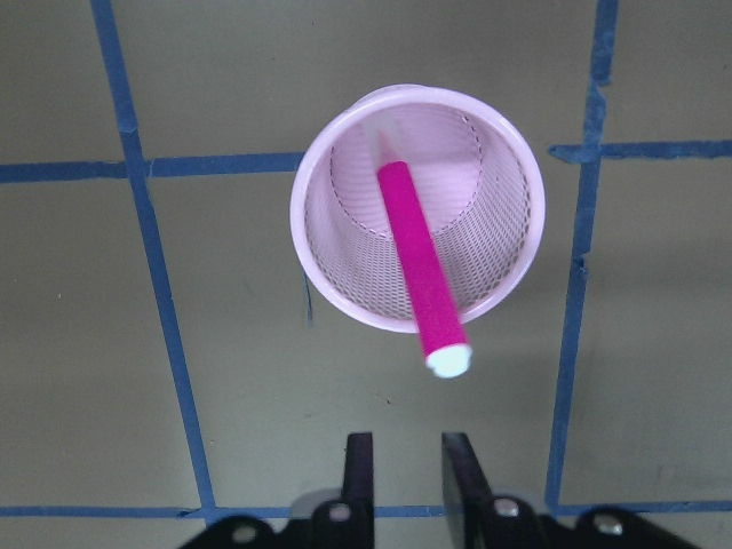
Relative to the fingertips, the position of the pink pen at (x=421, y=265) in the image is higher.
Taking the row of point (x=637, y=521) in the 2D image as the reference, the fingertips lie above it.
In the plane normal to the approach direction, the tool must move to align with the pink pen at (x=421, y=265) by 9 millimeters right and 56 millimeters up.
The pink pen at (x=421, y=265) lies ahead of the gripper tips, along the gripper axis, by 52 millimeters.
